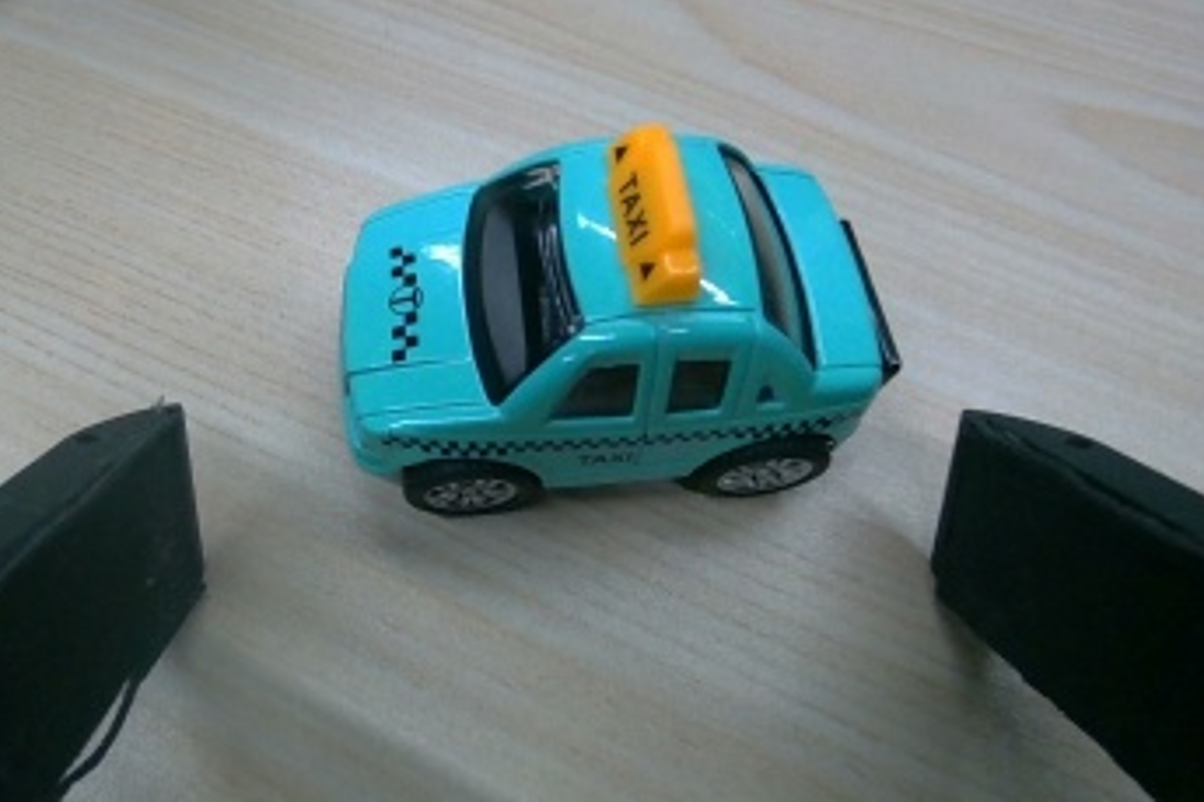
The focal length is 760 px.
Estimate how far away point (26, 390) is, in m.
0.110
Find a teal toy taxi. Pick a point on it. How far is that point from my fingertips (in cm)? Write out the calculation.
Where the fingertips would meet: pixel (555, 425), depth ≈ 11.2 cm
Teal toy taxi: pixel (617, 327), depth ≈ 7.7 cm
Ahead = object depth - fingertip depth = 7.7 - 11.2 = -3.5 cm
Right of the fingertips ≈ 0.3 cm
Down from the fingertips ≈ -1.2 cm
Straight-line distance = √(ahead² + right² + down²) = √((-3.5)² + 0.3² + (-1.2)²) = 3.7 cm
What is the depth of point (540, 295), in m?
0.082
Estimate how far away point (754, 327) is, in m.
0.077
